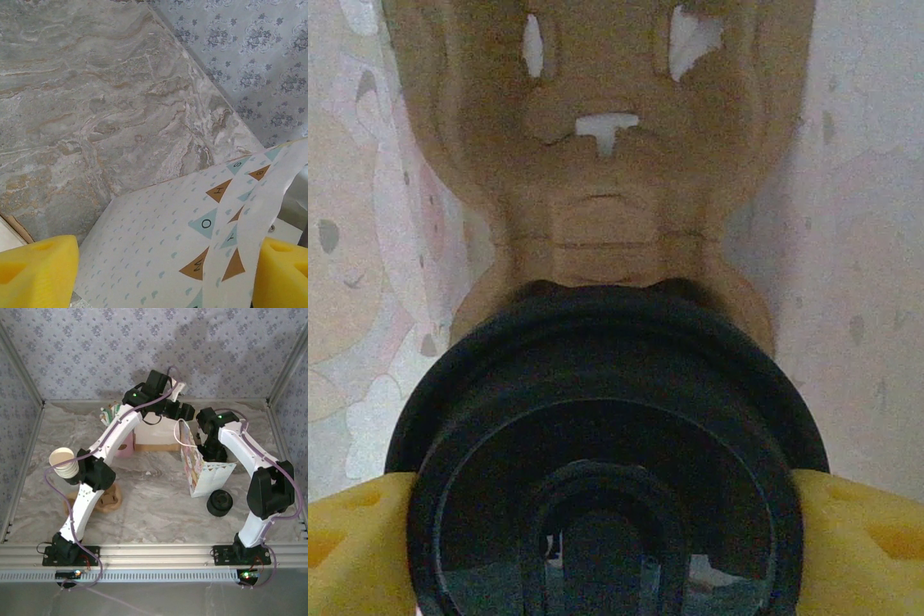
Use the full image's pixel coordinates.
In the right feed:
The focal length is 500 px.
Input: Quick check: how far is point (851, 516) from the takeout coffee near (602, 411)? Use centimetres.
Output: 4.0 centimetres.
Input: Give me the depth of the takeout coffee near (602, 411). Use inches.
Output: 3.2 inches.
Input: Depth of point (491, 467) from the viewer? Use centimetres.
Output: 8.2 centimetres.
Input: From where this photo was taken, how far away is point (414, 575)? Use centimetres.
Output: 8.4 centimetres.
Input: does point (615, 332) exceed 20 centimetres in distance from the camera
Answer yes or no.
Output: No.
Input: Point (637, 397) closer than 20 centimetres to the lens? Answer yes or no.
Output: Yes.
